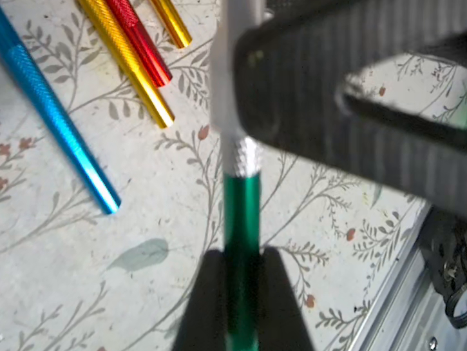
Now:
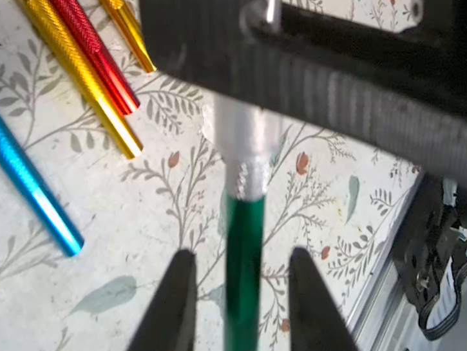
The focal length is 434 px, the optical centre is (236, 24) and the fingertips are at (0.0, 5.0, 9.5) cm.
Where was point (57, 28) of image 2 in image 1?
[97, 3]
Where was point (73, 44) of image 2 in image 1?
[111, 18]
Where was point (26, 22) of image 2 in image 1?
out of view
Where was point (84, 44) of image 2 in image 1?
[121, 19]
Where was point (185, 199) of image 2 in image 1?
[214, 170]
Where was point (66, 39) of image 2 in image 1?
[105, 13]
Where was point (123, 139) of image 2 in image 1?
[157, 109]
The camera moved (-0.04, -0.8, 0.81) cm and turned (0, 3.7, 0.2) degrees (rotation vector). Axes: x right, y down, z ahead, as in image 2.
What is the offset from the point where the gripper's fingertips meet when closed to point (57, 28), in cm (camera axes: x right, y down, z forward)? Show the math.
Match in image 1: (97, 3)
Lens distortion: small
Without the rotation = (97, 3) rotated by (0, -3.7, -0.2) degrees = (65, 3)
Parallax in y = 3 - 28 = -25 px
Pixels from centre = 3 - 24 = -21 px
Depth = (focal length * move down - pixels from centre * move ahead) / parallax = (434 * (-0.8) - (-21) * 0.81) / (-25) = (-347.2 - (-17.01)) / (-25) = -330.19 / (-25) = 13.2 cm
Right of the camera = (x - centre x) * depth / focal length = (57 - 236) * 13.2 / 434 = -5.4 cm
Down from the camera = (y - centre y) * depth / focal length = (28 - 24) * 13.2 / 434 = 0.1 cm
From the fingertips = (right, down, depth) - fingertips = (-5.4, 0.1, 13.2) - (0.0, 5.0, 9.5) = (-5.4, -4.9, 3.7) cm
Between the fingers? no
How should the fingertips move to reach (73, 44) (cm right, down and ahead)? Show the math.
Match in image 1: (111, 18)
Lens distortion: small, but non-square pixels can throw off triangulation
Depth by eye: about 14.4 cm
Right of the camera = (x - centre x) * depth / focal length = (73 - 236) * 14.4 / 434 = -5.4 cm
Down from the camera = (y - centre y) * depth / focal length = (44 - 24) * 14.4 / 434 = 0.7 cm
From the fingertips = (right, down, depth) - fingertips = (-5.4, 0.7, 14.4) - (0.0, 5.0, 9.5) = (-5.4, -4.3, 4.9) cm
Between the fingers? no
